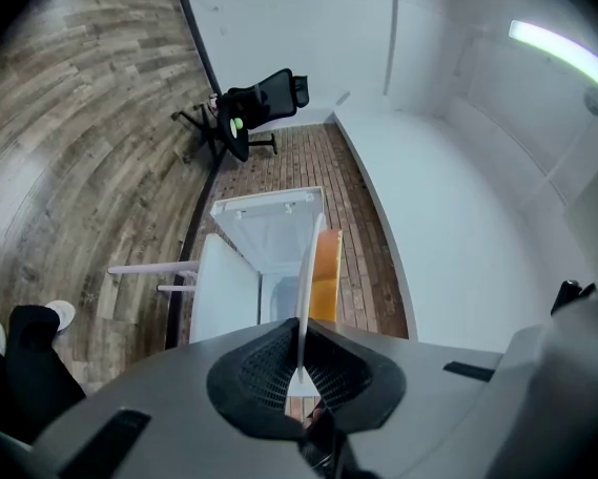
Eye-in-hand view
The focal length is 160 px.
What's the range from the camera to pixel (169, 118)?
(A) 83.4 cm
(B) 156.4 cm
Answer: (A) 83.4 cm
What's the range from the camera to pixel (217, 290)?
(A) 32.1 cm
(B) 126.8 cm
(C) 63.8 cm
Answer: (A) 32.1 cm
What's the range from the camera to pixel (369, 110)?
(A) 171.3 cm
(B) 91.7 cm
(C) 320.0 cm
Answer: (A) 171.3 cm
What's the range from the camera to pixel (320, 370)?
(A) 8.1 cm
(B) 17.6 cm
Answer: (A) 8.1 cm
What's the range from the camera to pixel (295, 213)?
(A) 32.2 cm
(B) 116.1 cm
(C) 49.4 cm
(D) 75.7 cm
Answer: (A) 32.2 cm
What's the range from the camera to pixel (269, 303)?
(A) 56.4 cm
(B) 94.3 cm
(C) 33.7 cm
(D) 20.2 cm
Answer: (A) 56.4 cm
